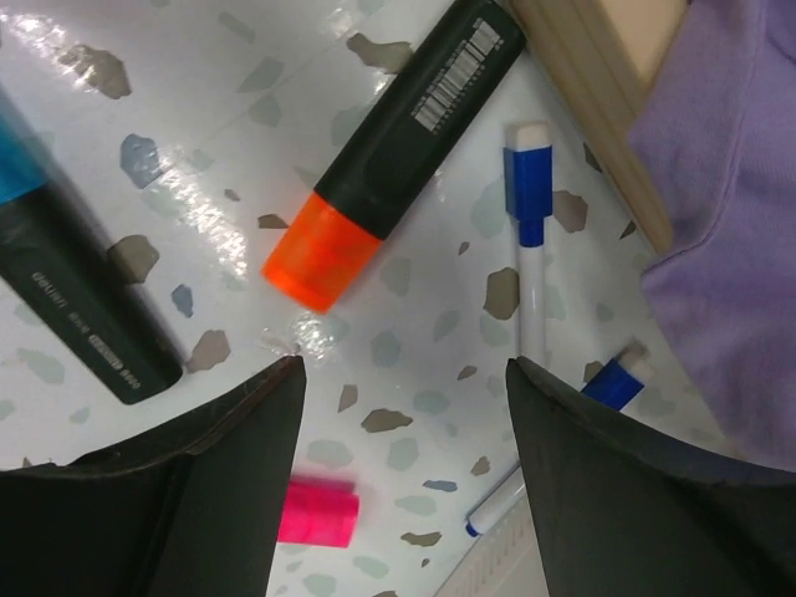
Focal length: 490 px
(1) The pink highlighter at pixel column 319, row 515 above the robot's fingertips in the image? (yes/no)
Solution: no
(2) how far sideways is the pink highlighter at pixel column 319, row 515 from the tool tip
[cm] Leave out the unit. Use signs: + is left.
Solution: +3.5
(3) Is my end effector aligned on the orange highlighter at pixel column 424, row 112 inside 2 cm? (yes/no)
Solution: no
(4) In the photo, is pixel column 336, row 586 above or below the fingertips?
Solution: below
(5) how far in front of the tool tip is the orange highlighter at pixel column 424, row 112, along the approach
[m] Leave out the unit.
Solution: 0.052
